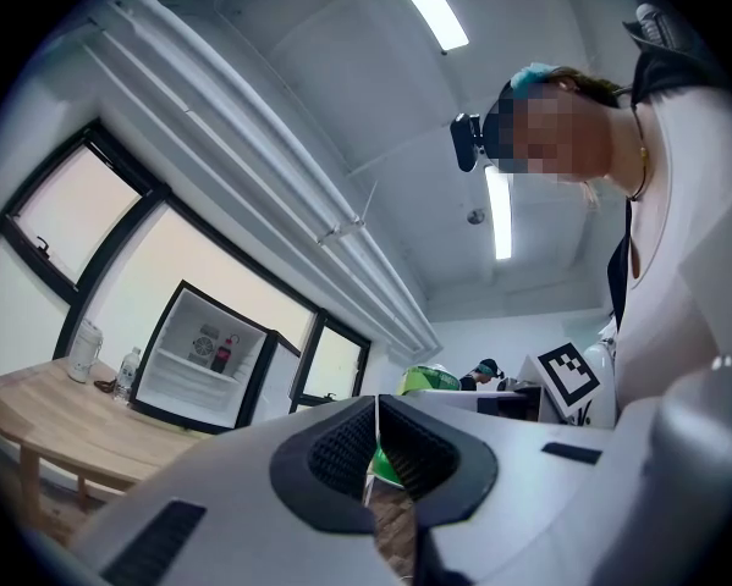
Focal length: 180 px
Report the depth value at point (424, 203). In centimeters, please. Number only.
214.2
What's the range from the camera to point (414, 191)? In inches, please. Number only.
80.0
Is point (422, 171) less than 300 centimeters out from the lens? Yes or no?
Yes
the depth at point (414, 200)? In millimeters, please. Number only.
2142
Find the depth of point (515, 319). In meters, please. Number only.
2.404
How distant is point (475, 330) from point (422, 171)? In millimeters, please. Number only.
2437
